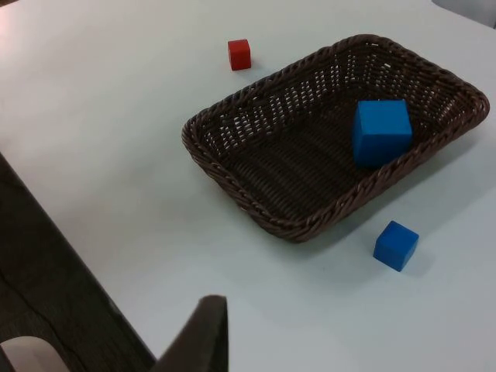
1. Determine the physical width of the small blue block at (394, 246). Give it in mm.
Just about 35 millimeters.
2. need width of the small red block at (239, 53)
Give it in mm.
My estimate is 31 millimeters.
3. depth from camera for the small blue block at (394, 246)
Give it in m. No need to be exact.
0.43 meters or so.
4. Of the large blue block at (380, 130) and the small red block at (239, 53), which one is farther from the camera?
The farther one is the small red block.
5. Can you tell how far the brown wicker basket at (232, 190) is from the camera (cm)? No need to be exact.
Approximately 44 centimeters.
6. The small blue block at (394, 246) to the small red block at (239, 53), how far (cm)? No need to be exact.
Around 37 centimeters, point to point.
